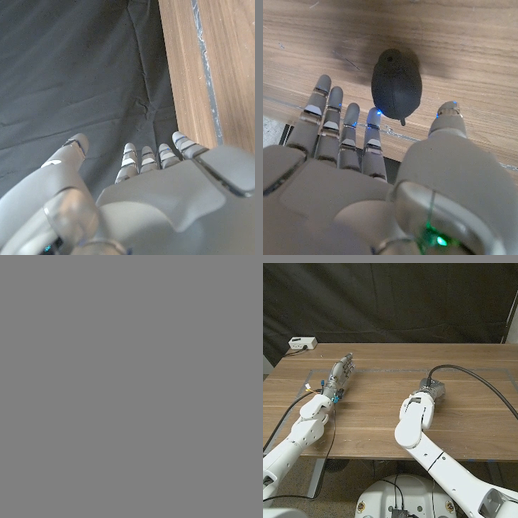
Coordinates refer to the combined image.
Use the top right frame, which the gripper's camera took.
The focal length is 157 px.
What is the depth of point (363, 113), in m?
0.316
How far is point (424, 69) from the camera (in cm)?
16.5
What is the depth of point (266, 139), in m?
0.790
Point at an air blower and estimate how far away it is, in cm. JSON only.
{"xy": [397, 80], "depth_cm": 13.0}
